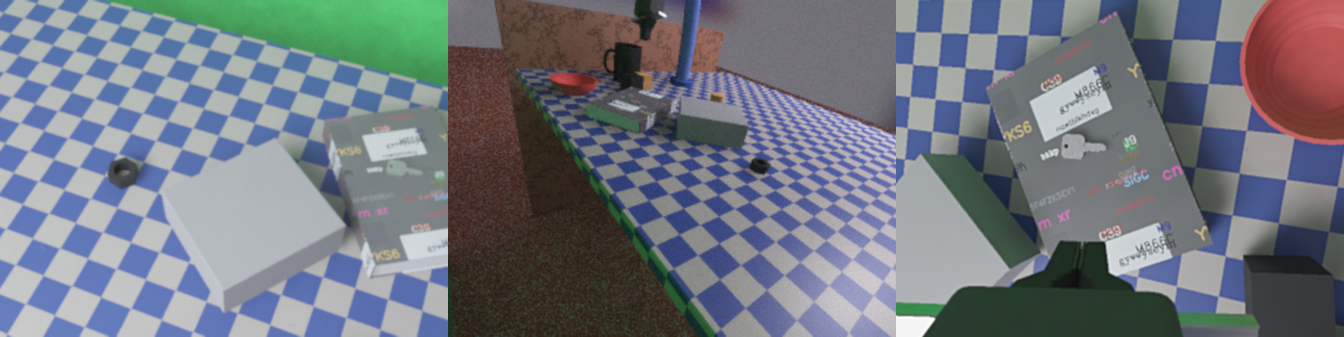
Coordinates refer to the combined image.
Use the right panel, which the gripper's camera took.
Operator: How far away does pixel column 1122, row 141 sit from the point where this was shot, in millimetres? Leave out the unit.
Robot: 269
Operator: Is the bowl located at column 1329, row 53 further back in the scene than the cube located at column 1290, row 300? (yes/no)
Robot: Yes
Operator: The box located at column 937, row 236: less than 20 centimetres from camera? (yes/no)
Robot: No
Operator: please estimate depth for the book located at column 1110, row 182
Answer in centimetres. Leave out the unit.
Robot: 27.1
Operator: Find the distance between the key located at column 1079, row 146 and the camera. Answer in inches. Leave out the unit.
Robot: 10.8
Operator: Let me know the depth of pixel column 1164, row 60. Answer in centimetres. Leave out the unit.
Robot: 29.1
